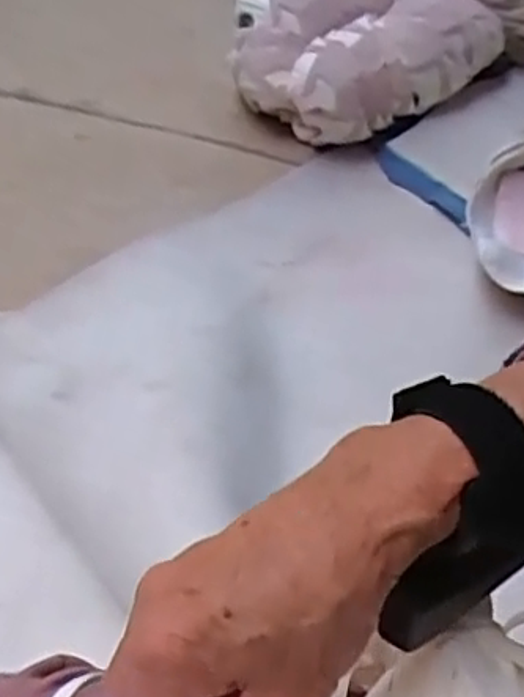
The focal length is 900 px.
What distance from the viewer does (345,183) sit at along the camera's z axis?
1.289 metres

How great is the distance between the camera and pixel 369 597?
0.273 m

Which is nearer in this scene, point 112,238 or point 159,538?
point 159,538

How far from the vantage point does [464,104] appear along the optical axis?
1336 mm

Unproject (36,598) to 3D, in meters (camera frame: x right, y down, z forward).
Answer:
(-0.189, 0.212, 0.777)

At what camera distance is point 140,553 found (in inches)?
31.22

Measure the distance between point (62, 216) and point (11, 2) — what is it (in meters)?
0.676

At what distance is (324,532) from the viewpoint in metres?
0.272

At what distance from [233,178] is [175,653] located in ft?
3.619

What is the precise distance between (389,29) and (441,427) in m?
1.126

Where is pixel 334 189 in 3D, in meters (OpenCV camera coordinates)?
(0.104, -0.224, 1.280)

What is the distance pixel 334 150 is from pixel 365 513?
1.098 m

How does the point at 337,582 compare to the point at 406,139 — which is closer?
the point at 337,582

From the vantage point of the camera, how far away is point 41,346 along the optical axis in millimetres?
947

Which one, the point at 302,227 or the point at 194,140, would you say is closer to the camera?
the point at 302,227

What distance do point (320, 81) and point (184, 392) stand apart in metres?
0.575

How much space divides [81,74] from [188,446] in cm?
86.3

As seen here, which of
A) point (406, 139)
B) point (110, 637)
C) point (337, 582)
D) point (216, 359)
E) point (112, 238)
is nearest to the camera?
point (337, 582)

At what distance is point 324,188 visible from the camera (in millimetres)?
1280

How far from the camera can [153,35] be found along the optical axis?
1535 mm

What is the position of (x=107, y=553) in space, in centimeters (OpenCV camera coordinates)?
(-13.4, 17.9, 79.9)

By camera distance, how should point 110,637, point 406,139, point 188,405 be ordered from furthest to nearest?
point 406,139 → point 188,405 → point 110,637

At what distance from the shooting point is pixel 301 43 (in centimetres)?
133.0
